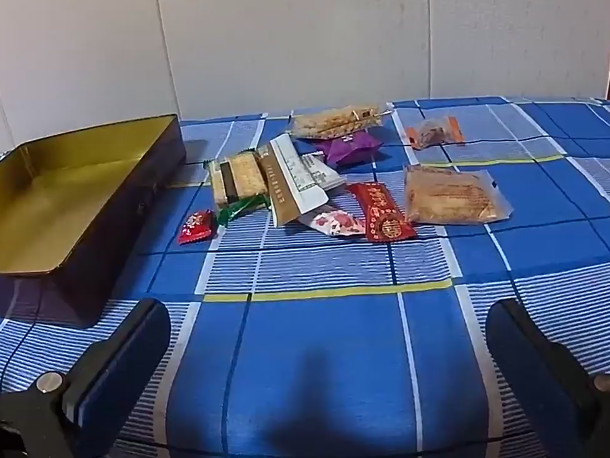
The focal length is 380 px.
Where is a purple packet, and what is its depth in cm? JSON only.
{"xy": [354, 149], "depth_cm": 35.8}
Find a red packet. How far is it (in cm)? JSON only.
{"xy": [385, 222], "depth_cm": 27.5}
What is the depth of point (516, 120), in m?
0.438
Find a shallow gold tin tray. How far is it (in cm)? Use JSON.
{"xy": [52, 219], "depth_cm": 34.3}
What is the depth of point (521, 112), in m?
0.454
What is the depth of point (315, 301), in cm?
23.0
